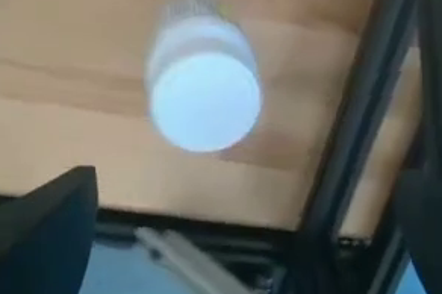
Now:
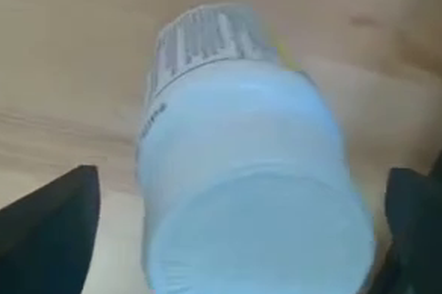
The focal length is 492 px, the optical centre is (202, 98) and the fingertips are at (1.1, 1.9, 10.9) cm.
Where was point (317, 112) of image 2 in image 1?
[240, 44]
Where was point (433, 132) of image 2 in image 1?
[341, 63]
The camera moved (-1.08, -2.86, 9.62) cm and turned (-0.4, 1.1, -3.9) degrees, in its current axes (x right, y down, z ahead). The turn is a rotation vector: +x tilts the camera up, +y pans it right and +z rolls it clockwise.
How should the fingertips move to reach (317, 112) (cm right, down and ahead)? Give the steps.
In image 1: (240, 44)
Lens distortion: small
With the camera's turn undone = (240, 44) rotated by (0.4, -1.1, 3.9) degrees = (234, 43)
Shift in x = 234 - 317 = -83 px
Pixels from centre = 234 - 202 = 32 px
Depth = (focal length * move right - pixels from centre * move ahead) / shift = (492 * (-1.08) - 32 * 9.62) / (-83) = (-531.36 - 307.84) / (-83) = -839.2 / (-83) = 10.1 cm
Right of the camera = (x - centre x) * depth / focal length = (317 - 202) * 10.1 / 492 = 2.4 cm
Down from the camera = (y - centre y) * depth / focal length = (112 - 98) * 10.1 / 492 = 0.3 cm
Offset = (right, down, depth) - fingertips = (2.4, 0.3, 10.1) - (1.1, 1.9, 10.9) = (1.3, -1.6, -0.8) cm
Between the fingers? maybe
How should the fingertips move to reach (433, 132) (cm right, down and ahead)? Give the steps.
In image 1: (341, 63)
Lens distortion: small
With the camera's turn undone = (341, 63) rotated by (0.4, -1.1, 3.9) degrees = (333, 69)
Shift in x = 333 - 433 = -100 px
Pixels from centre = 333 - 202 = 131 px
Depth = (focal length * move right - pixels from centre * move ahead) / shift = (492 * (-1.08) - 131 * 9.62) / (-100) = (-531.36 - 1260.22) / (-100) = -1791.58 / (-100) = 17.9 cm
Right of the camera = (x - centre x) * depth / focal length = (433 - 202) * 17.9 / 492 = 8.4 cm
Down from the camera = (y - centre y) * depth / focal length = (132 - 98) * 17.9 / 492 = 1.2 cm
Offset = (right, down, depth) - fingertips = (8.4, 1.2, 17.9) - (1.1, 1.9, 10.9) = (7.3, -0.7, 7.0) cm
Between the fingers? no
